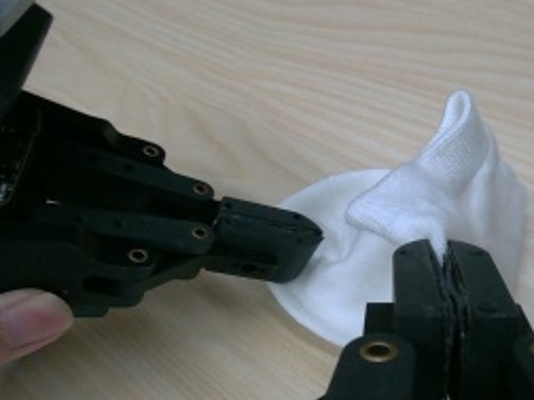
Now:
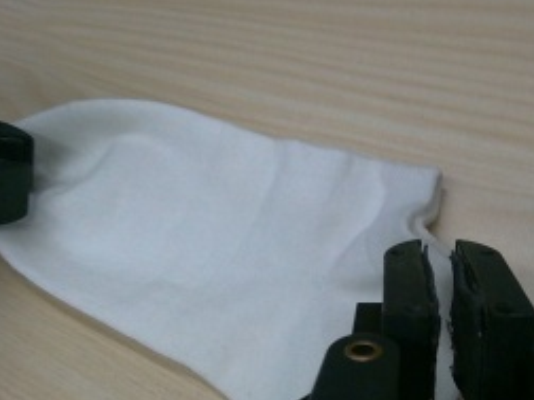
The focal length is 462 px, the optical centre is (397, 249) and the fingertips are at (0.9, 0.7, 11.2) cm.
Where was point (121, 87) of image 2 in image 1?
[327, 149]
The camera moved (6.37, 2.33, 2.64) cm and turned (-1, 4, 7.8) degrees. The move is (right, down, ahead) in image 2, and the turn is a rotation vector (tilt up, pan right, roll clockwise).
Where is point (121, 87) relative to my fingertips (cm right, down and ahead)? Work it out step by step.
Match in image 1: (327, 149)
Lens distortion: small
With the camera's turn undone = (327, 149) rotated by (1, -4, -7.8) degrees = (280, 152)
Disparity in x = 280 - 121 = 159 px
Pixels from centre = 280 - 397 = -117 px
Depth = (focal length × move right - pixels from centre × move ahead) / disparity = (462 × 6.37 - (-117) × 2.64) / 159 = (2942.94 - (-308.88)) / 159 = 3251.82 / 159 = 20.5 cm
Right of the camera = (x - centre x) × depth / focal length = (121 - 397) × 20.5 / 462 = -12.2 cm
Down from the camera = (y - centre y) × depth / focal length = (87 - 249) × 20.5 / 462 = -7.2 cm
From the fingertips = (right, down, depth) - fingertips = (-12.2, -7.2, 20.5) - (0.9, 0.7, 11.2) = (-13.1, -7.9, 9.3) cm
Between the fingers? no
